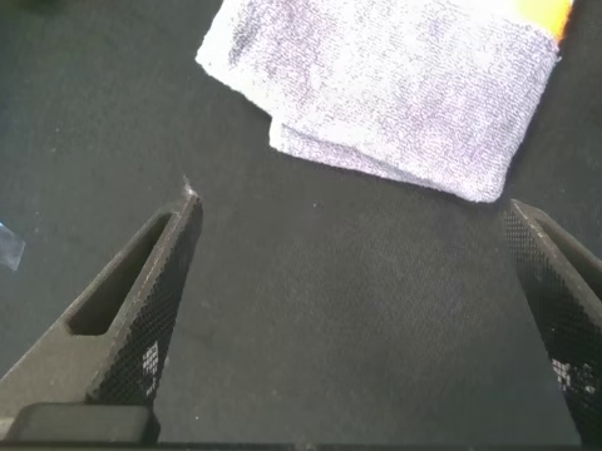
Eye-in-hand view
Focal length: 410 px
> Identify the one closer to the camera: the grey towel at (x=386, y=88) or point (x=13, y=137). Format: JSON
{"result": "grey towel at (x=386, y=88)"}
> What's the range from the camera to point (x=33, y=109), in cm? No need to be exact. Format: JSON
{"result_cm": 29}
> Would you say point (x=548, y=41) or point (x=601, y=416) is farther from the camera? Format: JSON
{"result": "point (x=548, y=41)"}
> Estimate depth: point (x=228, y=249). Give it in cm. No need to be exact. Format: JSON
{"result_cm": 28}
